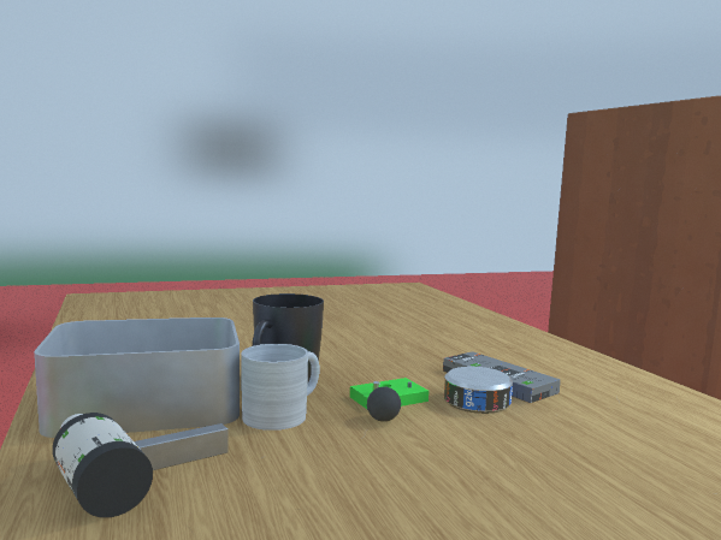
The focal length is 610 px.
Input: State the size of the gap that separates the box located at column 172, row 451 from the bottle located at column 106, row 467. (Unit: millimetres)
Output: 7
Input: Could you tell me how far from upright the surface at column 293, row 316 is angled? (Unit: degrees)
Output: 2
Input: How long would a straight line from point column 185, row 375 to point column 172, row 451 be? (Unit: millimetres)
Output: 100
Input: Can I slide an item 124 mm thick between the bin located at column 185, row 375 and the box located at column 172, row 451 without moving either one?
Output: No
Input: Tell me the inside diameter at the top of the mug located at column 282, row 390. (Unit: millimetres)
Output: 69
